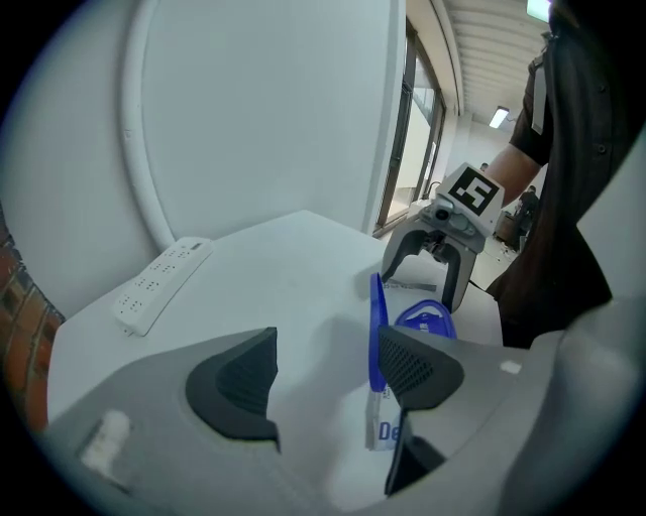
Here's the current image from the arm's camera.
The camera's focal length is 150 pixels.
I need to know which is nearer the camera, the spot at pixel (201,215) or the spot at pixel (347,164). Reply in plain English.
I'd say the spot at pixel (201,215).
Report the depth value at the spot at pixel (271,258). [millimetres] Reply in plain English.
Its depth is about 289 mm.
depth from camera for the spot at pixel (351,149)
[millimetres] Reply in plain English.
About 553 mm from the camera.
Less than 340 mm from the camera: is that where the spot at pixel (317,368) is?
Yes
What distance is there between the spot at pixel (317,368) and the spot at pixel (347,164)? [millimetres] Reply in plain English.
674 mm or so.
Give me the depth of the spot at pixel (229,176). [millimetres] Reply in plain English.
I'd say 307 mm.
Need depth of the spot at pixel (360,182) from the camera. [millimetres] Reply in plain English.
It's about 715 mm away.
